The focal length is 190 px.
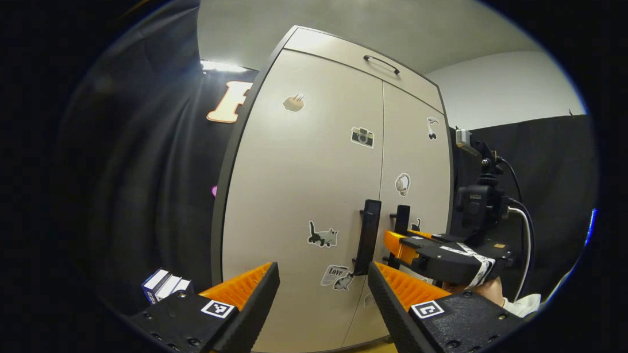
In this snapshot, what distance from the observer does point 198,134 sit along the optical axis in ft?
2.381

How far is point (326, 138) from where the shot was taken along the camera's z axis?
11.80 inches

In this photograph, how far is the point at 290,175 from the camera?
271 millimetres

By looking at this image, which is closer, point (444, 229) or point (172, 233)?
point (444, 229)

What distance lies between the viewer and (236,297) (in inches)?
3.25

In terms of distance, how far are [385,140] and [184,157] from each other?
818 mm

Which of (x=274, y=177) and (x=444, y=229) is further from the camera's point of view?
(x=444, y=229)

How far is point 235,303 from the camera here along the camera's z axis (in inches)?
3.00

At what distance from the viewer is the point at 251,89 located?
0.870 ft

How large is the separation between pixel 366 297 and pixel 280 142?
37.2cm

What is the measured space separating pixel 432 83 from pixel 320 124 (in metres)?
0.502

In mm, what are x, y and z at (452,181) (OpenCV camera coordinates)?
(379, 11, 401)

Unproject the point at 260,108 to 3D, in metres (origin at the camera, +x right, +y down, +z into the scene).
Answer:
(-0.087, -0.125, 0.268)

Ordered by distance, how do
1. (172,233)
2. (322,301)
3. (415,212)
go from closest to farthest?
(322,301) < (415,212) < (172,233)

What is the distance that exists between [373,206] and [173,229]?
83.9 centimetres

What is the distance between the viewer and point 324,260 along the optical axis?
0.884 feet

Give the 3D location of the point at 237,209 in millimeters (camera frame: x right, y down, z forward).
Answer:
(-108, 51, 237)

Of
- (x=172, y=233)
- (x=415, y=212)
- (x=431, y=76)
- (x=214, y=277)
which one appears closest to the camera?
(x=214, y=277)

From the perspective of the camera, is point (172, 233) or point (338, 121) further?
point (172, 233)

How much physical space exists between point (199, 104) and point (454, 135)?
65.21 inches

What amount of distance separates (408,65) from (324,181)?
79.30 inches

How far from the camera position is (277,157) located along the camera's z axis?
268mm

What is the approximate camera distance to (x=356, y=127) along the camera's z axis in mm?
323
